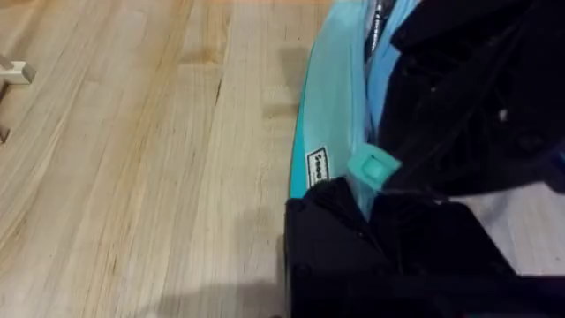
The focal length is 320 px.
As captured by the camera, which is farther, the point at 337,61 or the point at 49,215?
the point at 49,215

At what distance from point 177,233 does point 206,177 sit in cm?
5.1

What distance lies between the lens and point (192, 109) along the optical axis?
11.95 inches

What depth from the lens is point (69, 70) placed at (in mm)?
326

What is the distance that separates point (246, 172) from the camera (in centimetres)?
27.5

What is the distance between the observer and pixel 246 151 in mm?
284

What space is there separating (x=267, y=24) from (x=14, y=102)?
0.262 metres

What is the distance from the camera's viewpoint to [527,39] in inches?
3.77

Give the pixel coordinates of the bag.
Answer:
(327, 115)

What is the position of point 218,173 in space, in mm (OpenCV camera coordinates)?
(-53, 10, 275)

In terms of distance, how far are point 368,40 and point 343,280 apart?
14.5 cm

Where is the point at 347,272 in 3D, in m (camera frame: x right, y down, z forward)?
(0.027, 0.043, 0.126)

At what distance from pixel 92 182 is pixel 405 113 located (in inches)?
10.03

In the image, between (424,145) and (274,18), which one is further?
(274,18)

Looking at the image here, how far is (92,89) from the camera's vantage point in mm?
315

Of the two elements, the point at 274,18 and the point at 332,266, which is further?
the point at 274,18

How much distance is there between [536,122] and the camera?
0.091 meters

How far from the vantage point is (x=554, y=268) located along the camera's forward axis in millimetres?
238
